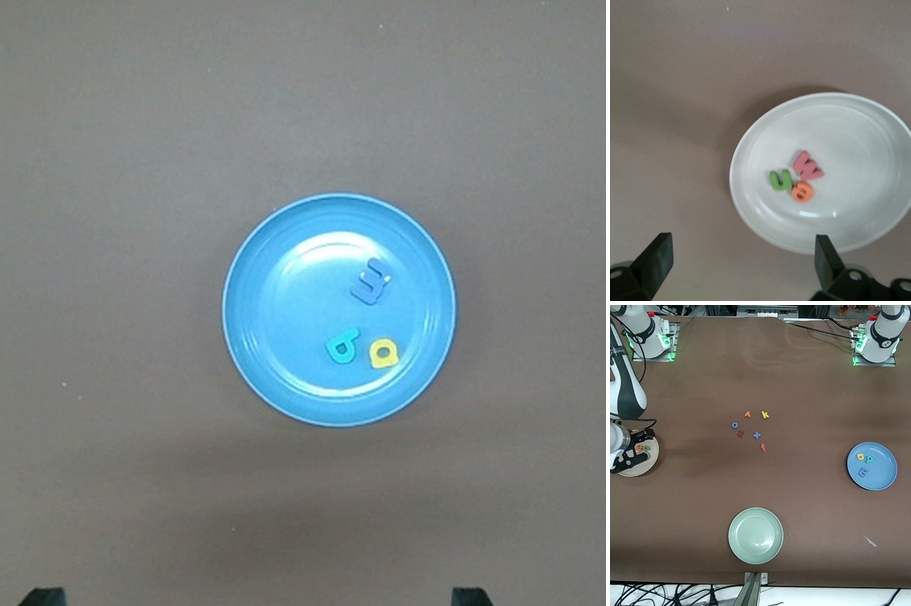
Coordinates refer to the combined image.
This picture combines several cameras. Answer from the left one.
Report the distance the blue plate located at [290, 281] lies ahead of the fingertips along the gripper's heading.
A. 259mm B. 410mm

B. 410mm

